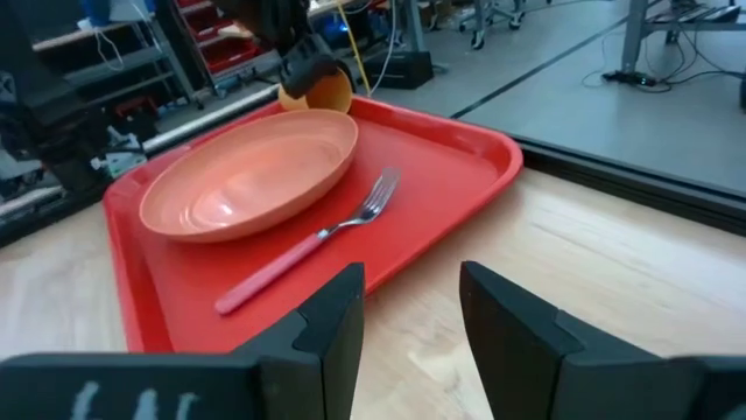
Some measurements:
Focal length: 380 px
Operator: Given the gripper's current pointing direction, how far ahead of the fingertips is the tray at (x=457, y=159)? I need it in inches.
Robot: The along-axis distance from the fingertips to the tray at (x=457, y=159) works out to 11.0 in.
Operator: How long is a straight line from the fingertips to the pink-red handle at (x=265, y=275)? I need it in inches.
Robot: The pink-red handle at (x=265, y=275) lies roughly 8.5 in from the fingertips.
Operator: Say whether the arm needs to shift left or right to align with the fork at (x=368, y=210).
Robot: In the photo, the fork at (x=368, y=210) is found to the left of the gripper.
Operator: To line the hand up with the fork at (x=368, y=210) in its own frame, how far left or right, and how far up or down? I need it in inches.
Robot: The in-plane displacement from the gripper axis to the fork at (x=368, y=210) amounts to 0.6 in left and 2.5 in down.
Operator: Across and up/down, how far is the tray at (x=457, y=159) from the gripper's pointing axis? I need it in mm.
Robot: To line the gripper up with the tray at (x=457, y=159) in its own frame, it should move 73 mm right and 28 mm down.
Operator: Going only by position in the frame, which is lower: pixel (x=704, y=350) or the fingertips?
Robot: In the frame, pixel (x=704, y=350) appears lower than the fingertips.
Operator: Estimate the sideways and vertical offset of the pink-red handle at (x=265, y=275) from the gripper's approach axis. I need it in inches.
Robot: The in-plane displacement from the gripper axis to the pink-red handle at (x=265, y=275) amounts to 3.8 in left and 3.8 in down.
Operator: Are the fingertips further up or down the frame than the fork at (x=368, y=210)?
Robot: In the frame, the fingertips appear further down.
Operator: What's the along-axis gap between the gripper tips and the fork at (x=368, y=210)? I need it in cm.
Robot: Along where the gripper points, the separation between its tips and the fork at (x=368, y=210) is 22.6 cm.
